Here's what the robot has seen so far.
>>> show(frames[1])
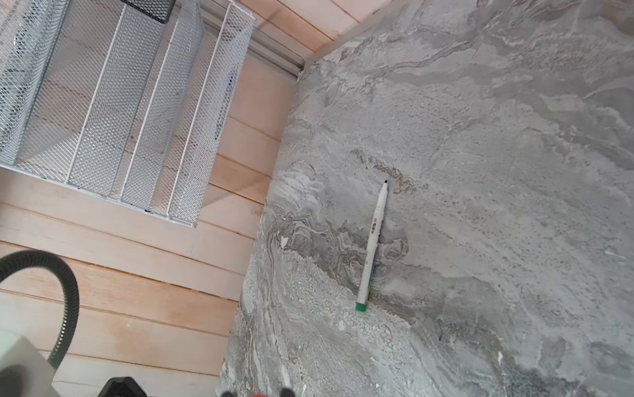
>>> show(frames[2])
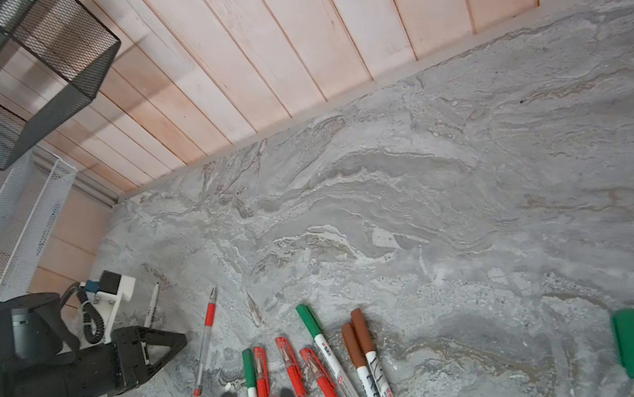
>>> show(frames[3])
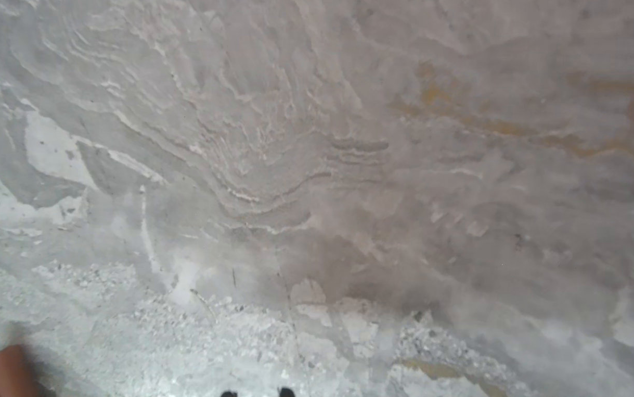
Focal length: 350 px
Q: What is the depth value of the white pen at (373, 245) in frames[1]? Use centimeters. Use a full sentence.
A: Seen from the camera, the white pen at (373, 245) in frames[1] lies at a depth of 37.6 centimeters.
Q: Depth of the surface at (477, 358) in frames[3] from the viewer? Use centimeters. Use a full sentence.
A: Measured from the camera, the surface at (477, 358) in frames[3] is 12.0 centimeters away.
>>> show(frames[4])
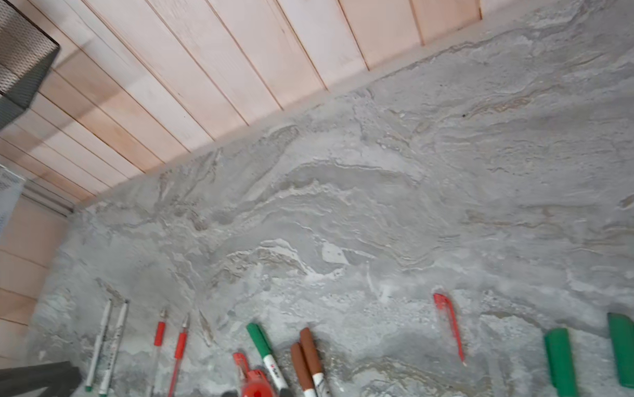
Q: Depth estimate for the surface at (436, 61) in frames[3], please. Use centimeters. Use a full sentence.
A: The depth of the surface at (436, 61) in frames[3] is 11.2 centimeters.
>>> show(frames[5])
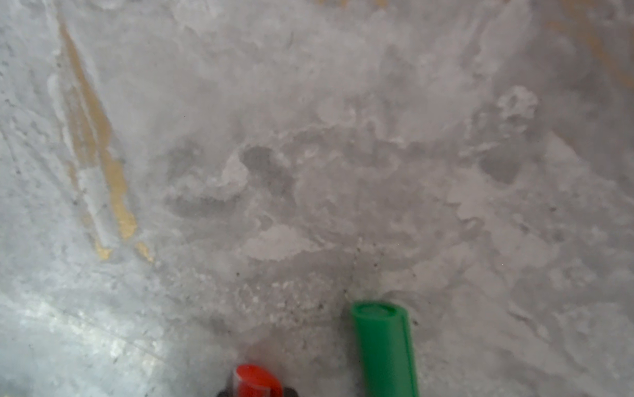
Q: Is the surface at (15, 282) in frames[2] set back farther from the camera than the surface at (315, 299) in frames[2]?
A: Yes
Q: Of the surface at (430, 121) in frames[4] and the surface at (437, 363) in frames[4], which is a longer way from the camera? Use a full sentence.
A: Checking the surface at (430, 121) in frames[4] against the surface at (437, 363) in frames[4], the farther from the camera turns out to be the surface at (430, 121) in frames[4].
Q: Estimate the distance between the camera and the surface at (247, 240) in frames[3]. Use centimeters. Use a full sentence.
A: By my estimate, the surface at (247, 240) in frames[3] is 11.9 centimeters from the camera.
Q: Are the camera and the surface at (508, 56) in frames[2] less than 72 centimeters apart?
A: Yes
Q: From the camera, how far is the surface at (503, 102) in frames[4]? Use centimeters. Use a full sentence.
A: The distance between the lens and the surface at (503, 102) in frames[4] is 38.4 centimeters.
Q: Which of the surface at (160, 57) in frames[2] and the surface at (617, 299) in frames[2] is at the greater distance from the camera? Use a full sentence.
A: Ranking the surface at (160, 57) in frames[2] and the surface at (617, 299) in frames[2] by depth, the farther comes out as the surface at (160, 57) in frames[2].
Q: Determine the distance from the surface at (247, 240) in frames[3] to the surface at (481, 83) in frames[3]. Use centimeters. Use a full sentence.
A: The estimated distance from the surface at (481, 83) in frames[3] to the surface at (247, 240) in frames[3] is 8.4 centimeters.
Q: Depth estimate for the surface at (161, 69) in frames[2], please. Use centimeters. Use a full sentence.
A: The range from the camera to the surface at (161, 69) in frames[2] is 55.2 centimeters.
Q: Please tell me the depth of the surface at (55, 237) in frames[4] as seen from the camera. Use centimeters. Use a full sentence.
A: Seen from the camera, the surface at (55, 237) in frames[4] lies at a depth of 75.7 centimeters.
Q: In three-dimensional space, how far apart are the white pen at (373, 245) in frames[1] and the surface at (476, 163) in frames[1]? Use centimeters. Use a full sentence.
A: Taking depth into account, the white pen at (373, 245) in frames[1] and the surface at (476, 163) in frames[1] are 11.7 centimeters apart.
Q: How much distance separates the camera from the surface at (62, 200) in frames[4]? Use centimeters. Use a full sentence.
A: The z-distance from the camera to the surface at (62, 200) in frames[4] is 76.0 centimeters.
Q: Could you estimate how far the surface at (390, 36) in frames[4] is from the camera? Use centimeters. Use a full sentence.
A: The scene depth at the surface at (390, 36) in frames[4] is 48.3 centimeters.
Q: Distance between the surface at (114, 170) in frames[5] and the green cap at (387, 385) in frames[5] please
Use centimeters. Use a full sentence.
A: The actual distance between the surface at (114, 170) in frames[5] and the green cap at (387, 385) in frames[5] is close to 8.2 centimeters.
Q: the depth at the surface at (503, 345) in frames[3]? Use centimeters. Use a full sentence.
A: Relative to the camera, the surface at (503, 345) in frames[3] sits at a depth of 11.9 centimeters.
